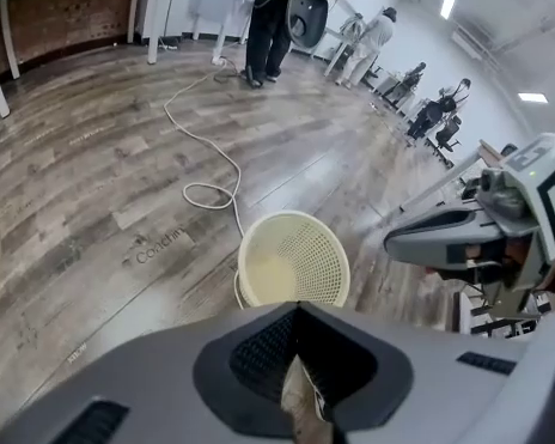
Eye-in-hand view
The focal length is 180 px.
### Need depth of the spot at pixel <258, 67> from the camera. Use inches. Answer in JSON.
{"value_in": 45.1}

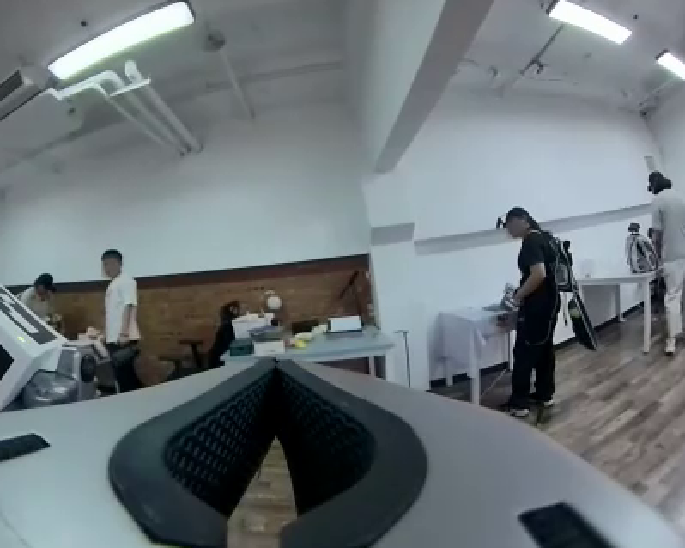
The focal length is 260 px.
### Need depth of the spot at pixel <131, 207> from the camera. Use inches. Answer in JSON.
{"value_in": 78.9}

